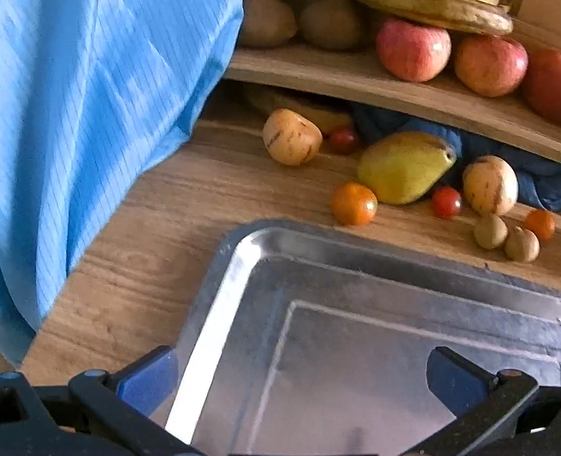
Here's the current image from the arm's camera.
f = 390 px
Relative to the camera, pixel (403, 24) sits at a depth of 30.3 centimetres.
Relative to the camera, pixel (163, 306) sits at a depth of 26.0 centimetres.
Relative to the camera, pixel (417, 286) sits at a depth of 27.1 centimetres.
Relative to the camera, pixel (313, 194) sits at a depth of 33.3 centimetres.
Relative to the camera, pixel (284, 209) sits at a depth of 32.2 centimetres.
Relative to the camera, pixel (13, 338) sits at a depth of 28.0 centimetres.
